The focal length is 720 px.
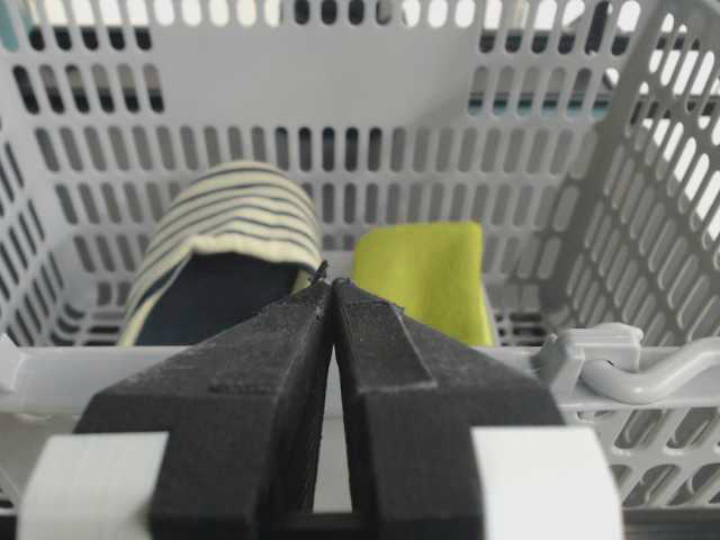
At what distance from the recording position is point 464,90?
408mm

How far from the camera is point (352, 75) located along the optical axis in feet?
1.316

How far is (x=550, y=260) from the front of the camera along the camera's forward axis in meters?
0.515

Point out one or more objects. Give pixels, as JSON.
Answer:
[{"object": "cloth", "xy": [423, 275]}, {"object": "swing handle", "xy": [641, 371]}, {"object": "cream-and-navy slipper", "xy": [225, 242]}]

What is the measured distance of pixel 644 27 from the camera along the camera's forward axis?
38.2 centimetres

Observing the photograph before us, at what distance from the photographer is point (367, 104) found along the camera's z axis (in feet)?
1.357
